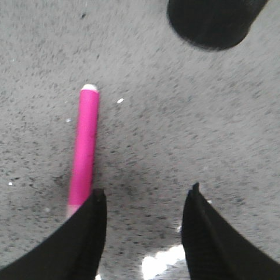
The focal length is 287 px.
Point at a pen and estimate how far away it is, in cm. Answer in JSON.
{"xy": [83, 152], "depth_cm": 22.8}
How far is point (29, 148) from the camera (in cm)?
23.5
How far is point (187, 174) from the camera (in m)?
0.238
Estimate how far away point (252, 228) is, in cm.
23.1
